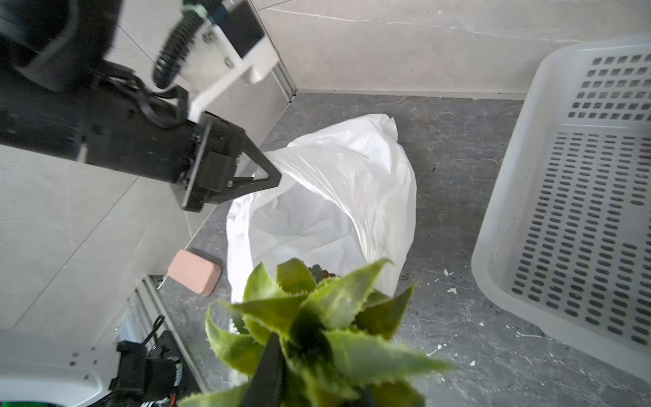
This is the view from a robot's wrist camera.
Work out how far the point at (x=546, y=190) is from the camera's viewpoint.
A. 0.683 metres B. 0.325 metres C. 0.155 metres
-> B
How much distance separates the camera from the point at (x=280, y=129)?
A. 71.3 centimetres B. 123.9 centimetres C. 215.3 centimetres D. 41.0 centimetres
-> A
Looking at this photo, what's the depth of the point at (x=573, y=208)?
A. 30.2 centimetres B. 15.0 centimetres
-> A
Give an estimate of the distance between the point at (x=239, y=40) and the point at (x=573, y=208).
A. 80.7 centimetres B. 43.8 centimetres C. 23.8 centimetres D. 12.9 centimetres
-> B
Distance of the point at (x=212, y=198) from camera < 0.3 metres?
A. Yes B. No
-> A
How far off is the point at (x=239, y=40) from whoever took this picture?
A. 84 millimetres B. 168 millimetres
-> B
